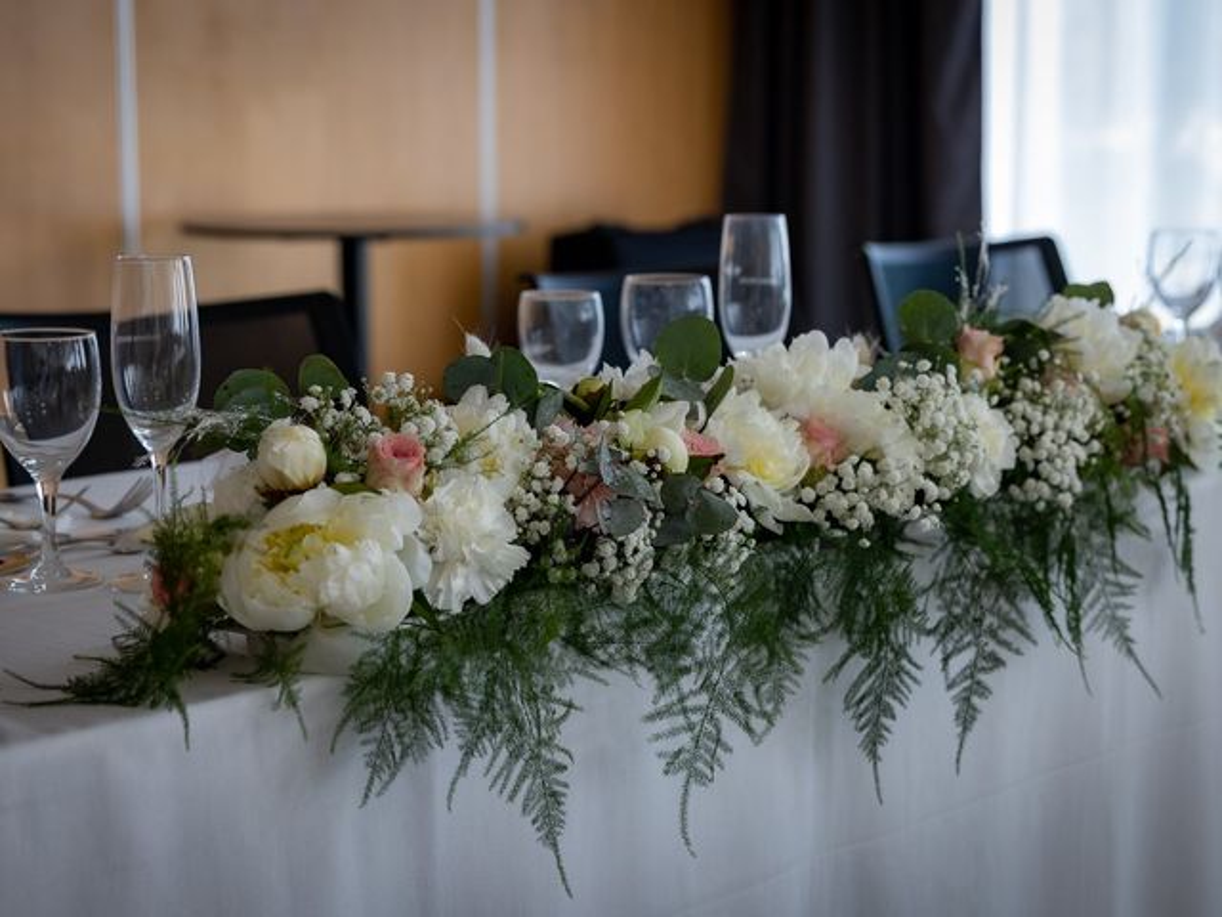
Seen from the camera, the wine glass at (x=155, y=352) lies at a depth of 2.21 m.
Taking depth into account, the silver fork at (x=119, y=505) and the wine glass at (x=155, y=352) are 0.43 m apart.
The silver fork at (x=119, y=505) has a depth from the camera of 2.61 m.
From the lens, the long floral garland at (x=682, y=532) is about 2.04 m away.
